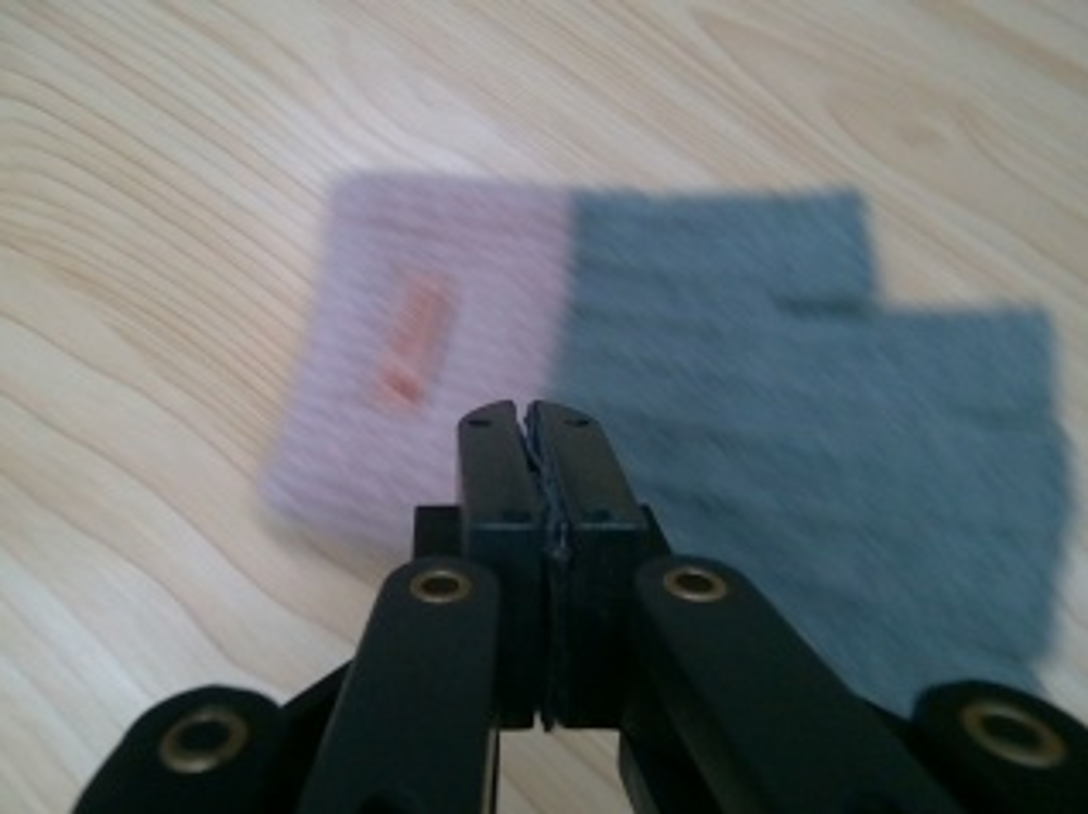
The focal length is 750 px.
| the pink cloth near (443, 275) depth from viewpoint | 6.8 in |
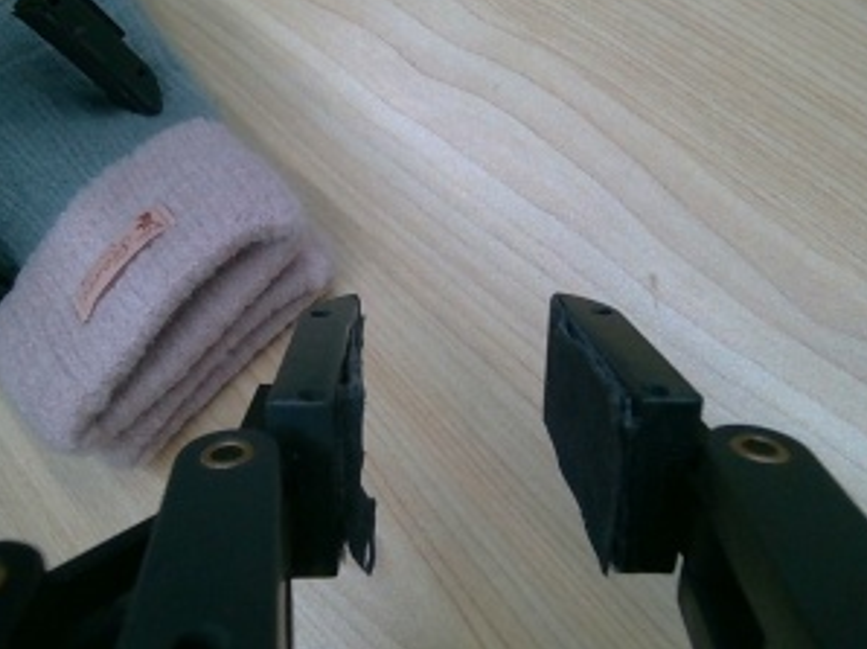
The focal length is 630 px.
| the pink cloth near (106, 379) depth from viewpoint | 5.5 in |
